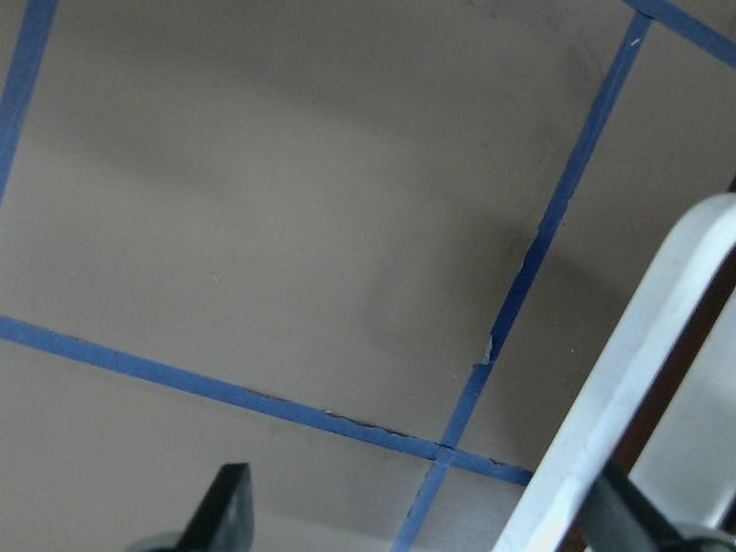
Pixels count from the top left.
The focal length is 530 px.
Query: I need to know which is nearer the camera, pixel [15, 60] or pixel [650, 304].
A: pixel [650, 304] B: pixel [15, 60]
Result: A
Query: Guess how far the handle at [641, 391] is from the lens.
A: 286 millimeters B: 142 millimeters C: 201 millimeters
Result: B
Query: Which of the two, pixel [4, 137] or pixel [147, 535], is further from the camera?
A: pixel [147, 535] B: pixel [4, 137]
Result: A
